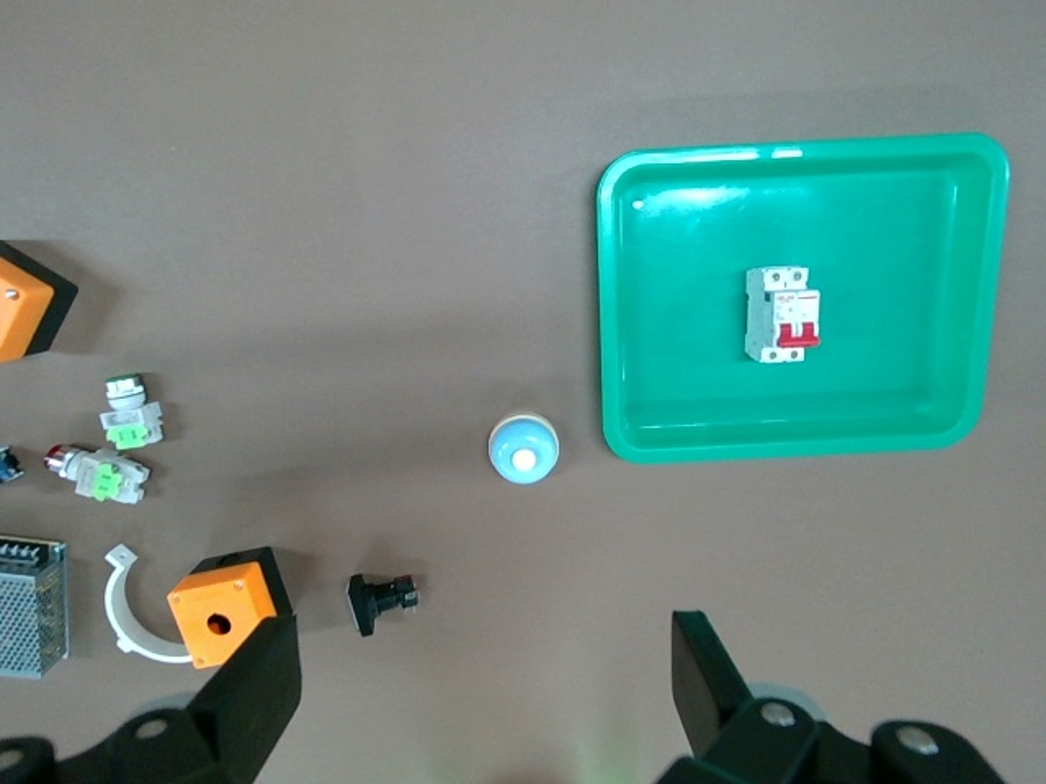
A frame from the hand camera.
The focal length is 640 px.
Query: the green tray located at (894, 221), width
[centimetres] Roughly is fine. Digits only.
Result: 33
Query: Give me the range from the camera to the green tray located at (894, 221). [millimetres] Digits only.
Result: 535
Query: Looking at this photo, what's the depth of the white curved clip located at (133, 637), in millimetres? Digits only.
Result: 612
